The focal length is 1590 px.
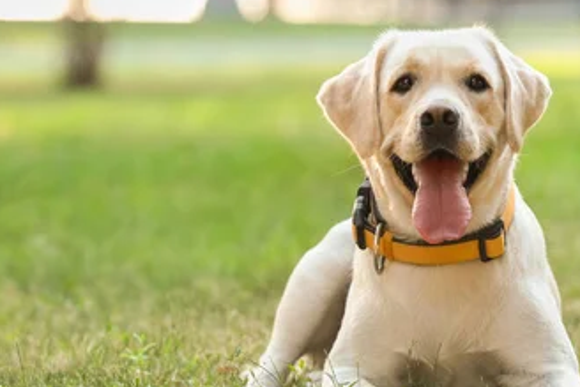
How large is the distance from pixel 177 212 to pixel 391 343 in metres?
5.06

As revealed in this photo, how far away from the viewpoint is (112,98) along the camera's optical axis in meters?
18.7

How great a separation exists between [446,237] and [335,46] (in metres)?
24.5

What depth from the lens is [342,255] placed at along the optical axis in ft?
17.8

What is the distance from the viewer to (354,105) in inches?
192

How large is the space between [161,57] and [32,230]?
1832 cm

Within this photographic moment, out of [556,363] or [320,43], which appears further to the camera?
[320,43]

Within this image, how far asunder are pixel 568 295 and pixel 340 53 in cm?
1989

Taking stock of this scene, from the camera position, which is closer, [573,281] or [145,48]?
[573,281]

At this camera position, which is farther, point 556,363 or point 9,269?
point 9,269

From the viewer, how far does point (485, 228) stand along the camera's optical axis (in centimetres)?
472

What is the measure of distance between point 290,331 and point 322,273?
0.23 meters

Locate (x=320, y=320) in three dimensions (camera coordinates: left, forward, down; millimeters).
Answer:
(-105, 5416, 432)

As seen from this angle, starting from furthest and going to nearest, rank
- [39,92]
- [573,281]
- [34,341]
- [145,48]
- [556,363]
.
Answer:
[145,48] > [39,92] > [573,281] > [34,341] > [556,363]

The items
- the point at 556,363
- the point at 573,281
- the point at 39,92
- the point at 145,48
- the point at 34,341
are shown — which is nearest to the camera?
the point at 556,363

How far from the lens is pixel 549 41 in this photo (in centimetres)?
3164

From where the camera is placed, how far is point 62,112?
55.0 ft

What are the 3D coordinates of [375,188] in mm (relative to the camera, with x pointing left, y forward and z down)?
(-266, 4935, -16)

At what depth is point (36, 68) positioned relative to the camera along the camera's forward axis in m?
25.3

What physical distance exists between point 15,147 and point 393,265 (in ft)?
29.5

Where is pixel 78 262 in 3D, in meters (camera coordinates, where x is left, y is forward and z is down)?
(1.05, 7.99, 0.34)

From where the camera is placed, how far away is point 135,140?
13842mm

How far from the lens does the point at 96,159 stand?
12.4 meters
